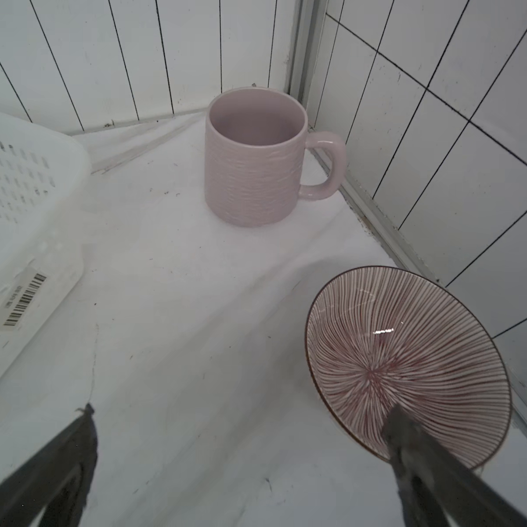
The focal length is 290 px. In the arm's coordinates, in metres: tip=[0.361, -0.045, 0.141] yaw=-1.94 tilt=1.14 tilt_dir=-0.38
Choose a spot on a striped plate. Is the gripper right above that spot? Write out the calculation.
Striped plate: at (385, 331)
Spot straight below the gripper: (237, 474)
Error right in the picture ≈ 0.107 m
Error up in the picture ≈ 0.081 m
Picture right, in the arm's axes = (cos(yaw), sin(yaw)) = (cos(-1.94), sin(-1.94)) = (-0.361, -0.933)
Picture up, in the arm's axes = (-sin(yaw), cos(yaw)) = (0.933, -0.361)
Move = error right * picture right + error up * picture up = 0.107 * (-0.361, -0.933) + 0.081 * (0.933, -0.361) = (0.037, -0.129) m
Target = tip + move = (0.361, -0.045) + (0.037, -0.129) = (0.398, -0.174) m
Distance to move = sqrt(0.037^2 + (-0.129)^2) = 0.134 m
Lined up (within 0.02 m)? 0.134 >= 0.02, so no
